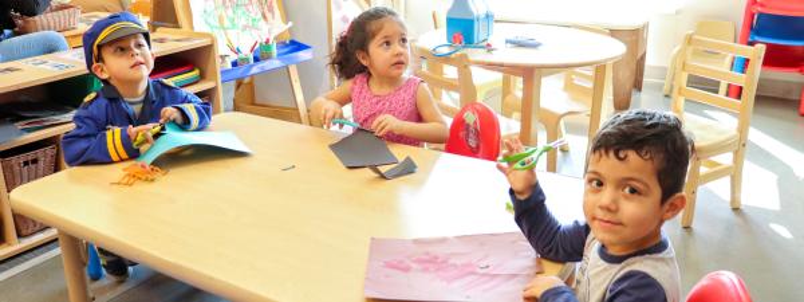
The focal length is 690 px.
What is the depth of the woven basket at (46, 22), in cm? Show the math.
Edge pixels: (13, 18), (80, 14)
Real size ~ 34.5 cm
Apparent size = sqrt((80 - 13)**2 + (18 - 14)**2) = 67 px
Depth = focal length * real size / apparent size = 690 * 34.5 / 67 = 355.3 cm
